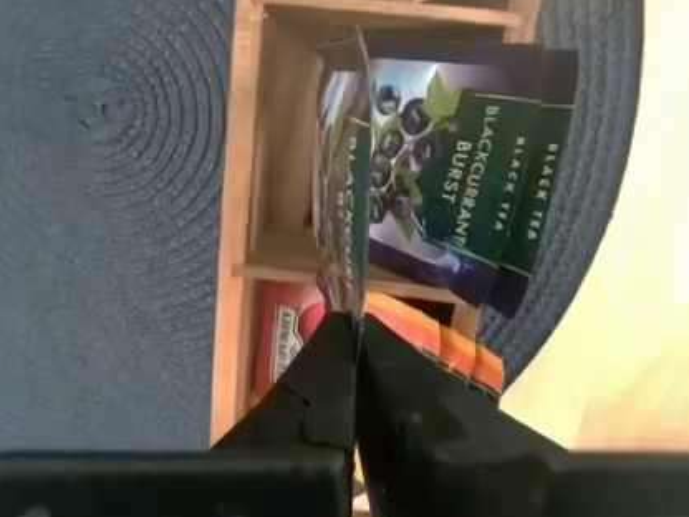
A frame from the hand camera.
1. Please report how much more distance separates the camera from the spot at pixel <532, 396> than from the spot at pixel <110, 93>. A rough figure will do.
0.04 meters
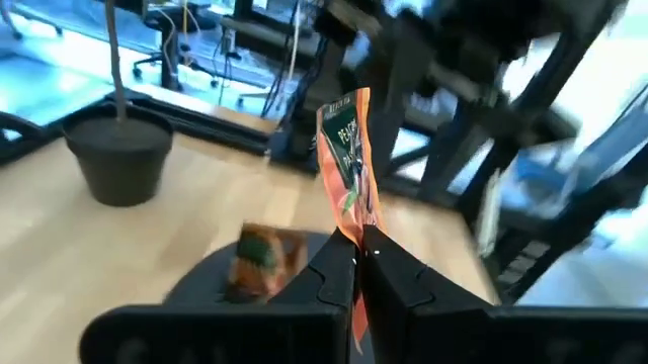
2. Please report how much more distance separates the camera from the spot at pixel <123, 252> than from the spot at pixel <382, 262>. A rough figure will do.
0.30 meters
